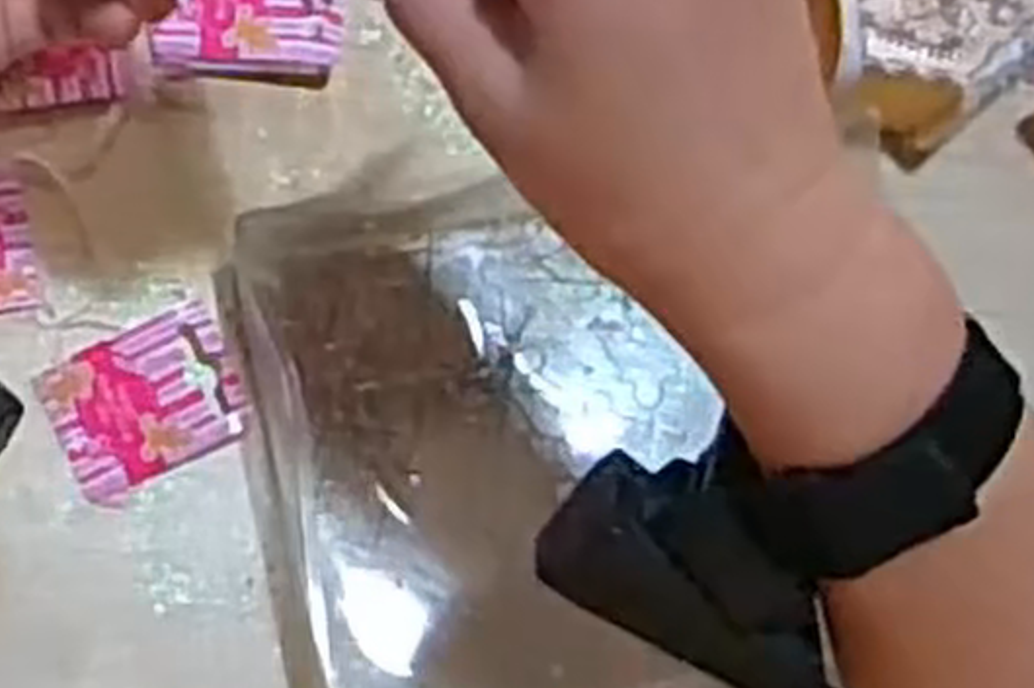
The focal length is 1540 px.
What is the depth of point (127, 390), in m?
0.484
